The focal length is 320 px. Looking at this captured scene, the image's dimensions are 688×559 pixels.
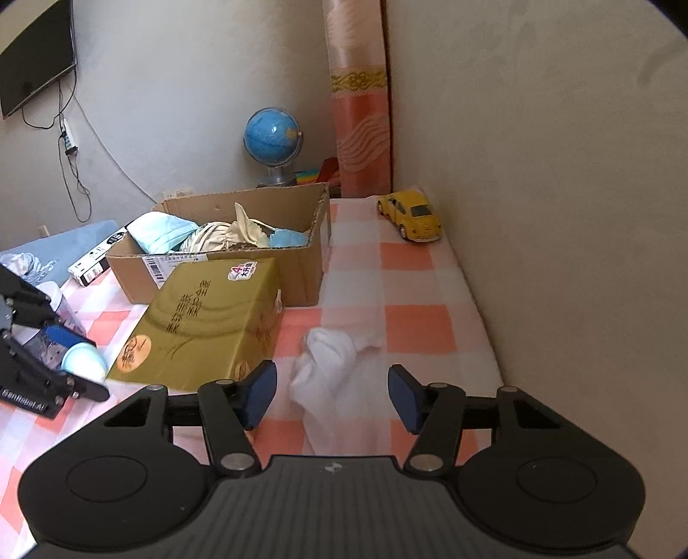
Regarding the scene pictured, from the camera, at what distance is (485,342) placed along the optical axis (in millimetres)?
237

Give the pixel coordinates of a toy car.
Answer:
(410, 215)

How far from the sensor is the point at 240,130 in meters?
1.132

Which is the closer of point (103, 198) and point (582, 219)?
point (582, 219)

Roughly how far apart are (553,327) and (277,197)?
1.025 ft

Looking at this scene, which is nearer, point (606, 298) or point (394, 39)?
point (606, 298)

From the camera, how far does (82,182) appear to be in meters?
1.209

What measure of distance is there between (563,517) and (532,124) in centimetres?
20.3

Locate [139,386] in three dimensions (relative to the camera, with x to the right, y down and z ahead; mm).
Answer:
(-116, 55, 161)

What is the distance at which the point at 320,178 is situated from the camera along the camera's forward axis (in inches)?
42.17

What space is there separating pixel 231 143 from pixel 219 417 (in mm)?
1329

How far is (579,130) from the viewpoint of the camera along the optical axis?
0.350 ft

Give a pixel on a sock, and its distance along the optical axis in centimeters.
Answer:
(331,366), 20.1 centimeters

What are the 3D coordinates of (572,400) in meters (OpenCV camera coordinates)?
(0.125, 0.055, 0.127)

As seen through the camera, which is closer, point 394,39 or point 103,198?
point 394,39

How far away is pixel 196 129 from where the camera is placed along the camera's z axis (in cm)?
111.8

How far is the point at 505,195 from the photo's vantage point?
20.8cm

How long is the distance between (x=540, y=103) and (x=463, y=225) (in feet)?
0.596

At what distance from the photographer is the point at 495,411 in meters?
0.080
